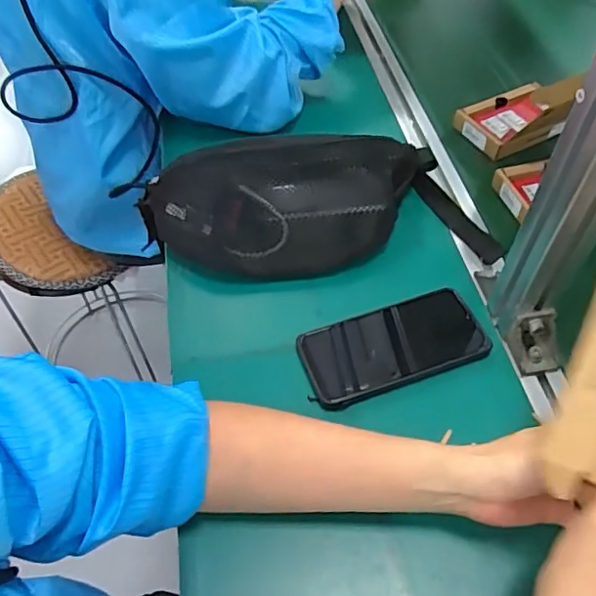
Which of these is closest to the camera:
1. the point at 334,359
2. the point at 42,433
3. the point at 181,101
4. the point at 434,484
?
the point at 42,433

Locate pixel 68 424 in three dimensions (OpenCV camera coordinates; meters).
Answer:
(-0.116, 0.064, 0.282)

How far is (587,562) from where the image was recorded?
292 millimetres

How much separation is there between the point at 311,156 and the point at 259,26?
0.616 feet

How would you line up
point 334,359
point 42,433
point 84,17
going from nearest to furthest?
point 42,433, point 334,359, point 84,17

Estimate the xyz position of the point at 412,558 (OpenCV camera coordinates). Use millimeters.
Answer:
(83, 189, 406)

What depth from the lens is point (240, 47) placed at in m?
0.608

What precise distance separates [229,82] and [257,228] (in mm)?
195

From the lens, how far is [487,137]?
0.684 meters

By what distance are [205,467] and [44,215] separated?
28.35 inches

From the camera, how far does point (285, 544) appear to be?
16.17 inches

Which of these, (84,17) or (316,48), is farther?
(316,48)

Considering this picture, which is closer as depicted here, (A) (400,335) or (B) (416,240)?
(A) (400,335)

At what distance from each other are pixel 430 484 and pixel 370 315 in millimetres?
181

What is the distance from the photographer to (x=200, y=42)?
1.925ft

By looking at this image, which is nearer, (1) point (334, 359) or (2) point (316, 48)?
(1) point (334, 359)

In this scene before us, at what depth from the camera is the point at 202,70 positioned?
603 mm

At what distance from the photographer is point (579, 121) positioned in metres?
0.359

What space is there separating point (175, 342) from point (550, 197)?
343 millimetres

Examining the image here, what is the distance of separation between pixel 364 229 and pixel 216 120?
0.248 metres

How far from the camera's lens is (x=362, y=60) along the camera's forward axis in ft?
2.698

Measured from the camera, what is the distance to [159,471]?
1.119 feet

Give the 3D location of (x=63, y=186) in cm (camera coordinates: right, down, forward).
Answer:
(-32.1, -15.3, 76.3)
